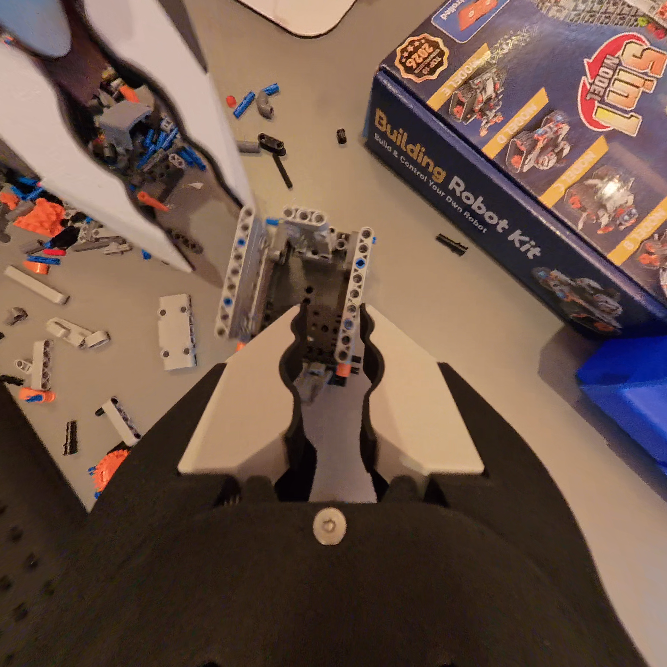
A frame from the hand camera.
Operator: Estimate how far from the lens the point at (218, 569) is. In centimeters, please.
Robot: 4.4 centimetres
Operator: How far away from the viewer does the point at (512, 61) sit, in centimeters?
Robot: 16.2 centimetres
Operator: How far from the camera would you say the point at (86, 137) is, in centimeters?
Robot: 22.0 centimetres
Operator: What is the depth value of the point at (611, 221), in centimeters?
Robot: 15.2 centimetres
Operator: Could you tell me how far apart the point at (491, 448) and the point at (512, 61) really are, in centimeters?
Robot: 21.8 centimetres
Operator: Does the point at (491, 448) lie farther from the camera than the point at (61, 241)?
Robot: No
Operator: Camera-to-point at (230, 346) range, in centimeters?
Robot: 21.6 centimetres
